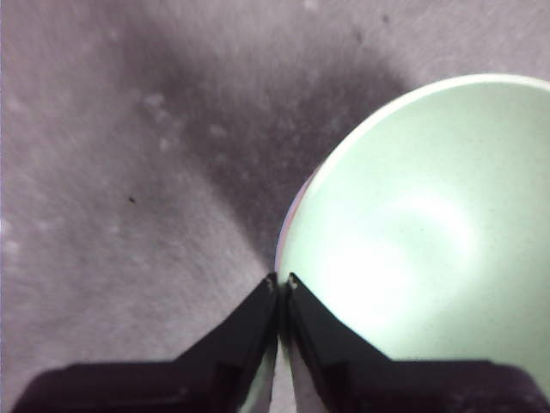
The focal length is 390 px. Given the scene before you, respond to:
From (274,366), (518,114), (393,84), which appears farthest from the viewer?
(393,84)

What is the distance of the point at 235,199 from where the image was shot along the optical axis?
0.870ft

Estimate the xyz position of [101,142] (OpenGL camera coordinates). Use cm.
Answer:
(-12.0, 4.3, -26.1)

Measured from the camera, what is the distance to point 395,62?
0.928 feet

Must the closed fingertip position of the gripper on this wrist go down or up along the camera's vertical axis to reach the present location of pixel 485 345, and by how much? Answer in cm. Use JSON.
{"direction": "down", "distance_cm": 3.5}

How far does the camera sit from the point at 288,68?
0.276 meters

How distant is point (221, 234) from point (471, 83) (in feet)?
0.586

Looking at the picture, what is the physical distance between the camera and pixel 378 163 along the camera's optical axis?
158mm

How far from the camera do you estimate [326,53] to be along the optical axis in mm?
280

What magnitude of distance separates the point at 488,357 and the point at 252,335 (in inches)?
5.18

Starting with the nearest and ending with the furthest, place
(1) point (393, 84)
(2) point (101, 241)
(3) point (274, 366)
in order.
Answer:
(3) point (274, 366)
(2) point (101, 241)
(1) point (393, 84)

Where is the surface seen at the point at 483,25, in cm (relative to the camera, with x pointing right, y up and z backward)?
(14.9, 13.5, -29.0)

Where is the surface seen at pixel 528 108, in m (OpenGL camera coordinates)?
(0.087, 0.035, -0.138)

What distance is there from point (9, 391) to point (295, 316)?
0.239 metres

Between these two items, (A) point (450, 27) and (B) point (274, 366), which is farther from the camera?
(A) point (450, 27)

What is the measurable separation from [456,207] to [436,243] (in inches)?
0.73

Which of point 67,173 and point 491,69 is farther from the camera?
point 491,69

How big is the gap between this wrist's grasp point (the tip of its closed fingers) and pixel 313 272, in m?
0.027

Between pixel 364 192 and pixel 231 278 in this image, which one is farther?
pixel 231 278

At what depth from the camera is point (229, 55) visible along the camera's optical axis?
0.274 meters

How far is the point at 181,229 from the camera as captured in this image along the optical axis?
0.260m

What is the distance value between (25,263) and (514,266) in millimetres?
278

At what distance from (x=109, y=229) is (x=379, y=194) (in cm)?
17.8

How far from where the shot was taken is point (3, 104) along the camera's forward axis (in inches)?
10.18

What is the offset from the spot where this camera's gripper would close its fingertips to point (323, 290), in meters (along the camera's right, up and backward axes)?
(0.018, -0.008, -0.030)

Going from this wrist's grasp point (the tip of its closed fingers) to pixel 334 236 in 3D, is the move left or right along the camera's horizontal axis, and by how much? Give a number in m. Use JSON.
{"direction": "right", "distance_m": 0.022}

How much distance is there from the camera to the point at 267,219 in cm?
26.6
